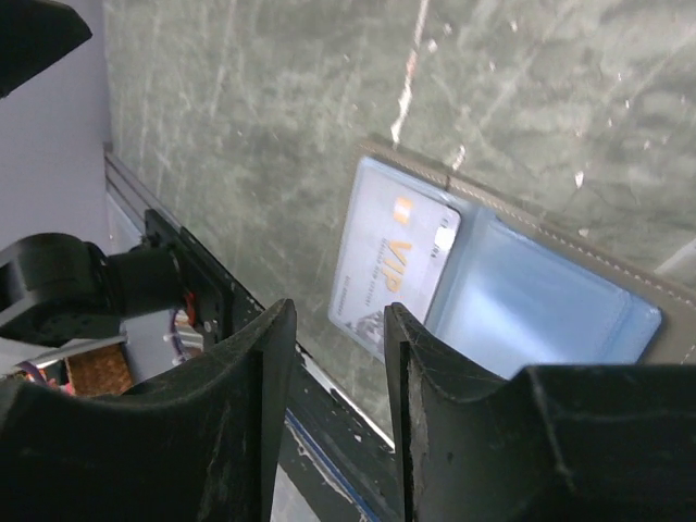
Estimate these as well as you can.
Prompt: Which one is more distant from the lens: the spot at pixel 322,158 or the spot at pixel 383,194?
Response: The spot at pixel 322,158.

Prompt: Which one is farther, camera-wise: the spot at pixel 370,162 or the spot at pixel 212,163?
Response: The spot at pixel 212,163.

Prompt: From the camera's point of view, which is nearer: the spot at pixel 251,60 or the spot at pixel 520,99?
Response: The spot at pixel 520,99.

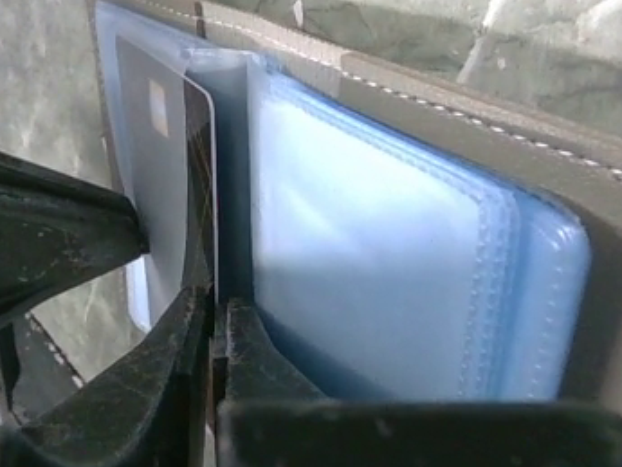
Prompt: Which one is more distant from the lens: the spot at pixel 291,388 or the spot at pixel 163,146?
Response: The spot at pixel 163,146.

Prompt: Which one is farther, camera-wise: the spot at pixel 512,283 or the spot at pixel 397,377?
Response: The spot at pixel 397,377.

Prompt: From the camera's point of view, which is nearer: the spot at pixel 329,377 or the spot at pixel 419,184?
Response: The spot at pixel 419,184.

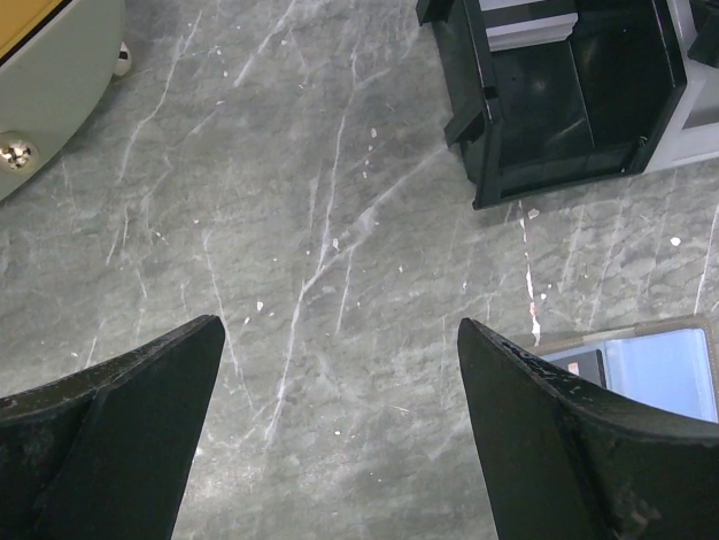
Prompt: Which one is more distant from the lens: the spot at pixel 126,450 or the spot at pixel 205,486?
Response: The spot at pixel 205,486.

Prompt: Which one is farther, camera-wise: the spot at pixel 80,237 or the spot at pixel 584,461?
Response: The spot at pixel 80,237.

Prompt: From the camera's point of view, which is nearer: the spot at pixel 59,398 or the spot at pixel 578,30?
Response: The spot at pixel 59,398.

